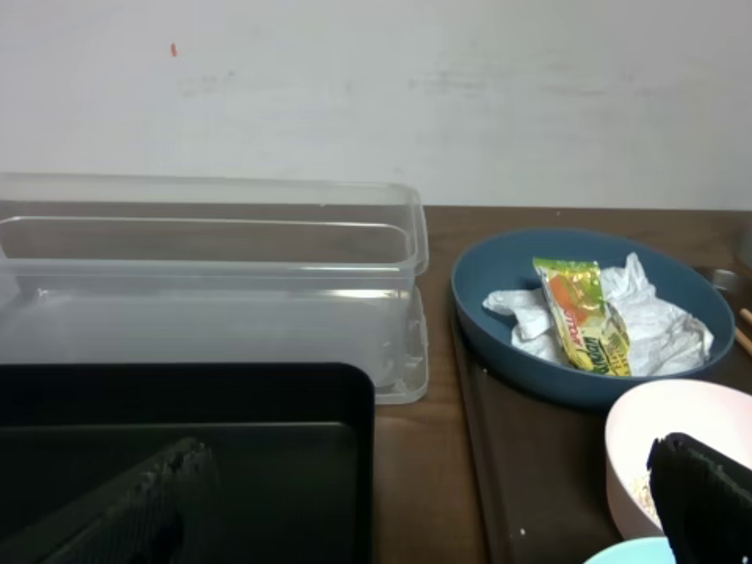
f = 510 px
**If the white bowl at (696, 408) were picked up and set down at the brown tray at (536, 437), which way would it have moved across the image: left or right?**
left

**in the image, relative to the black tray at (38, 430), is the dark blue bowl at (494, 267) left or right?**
right

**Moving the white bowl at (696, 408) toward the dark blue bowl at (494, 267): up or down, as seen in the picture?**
up

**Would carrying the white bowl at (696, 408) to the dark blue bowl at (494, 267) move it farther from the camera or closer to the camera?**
farther

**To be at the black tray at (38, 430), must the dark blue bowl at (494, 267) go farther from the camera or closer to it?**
closer

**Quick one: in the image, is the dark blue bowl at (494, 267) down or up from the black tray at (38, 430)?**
up

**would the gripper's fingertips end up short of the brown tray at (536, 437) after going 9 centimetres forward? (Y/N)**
Y

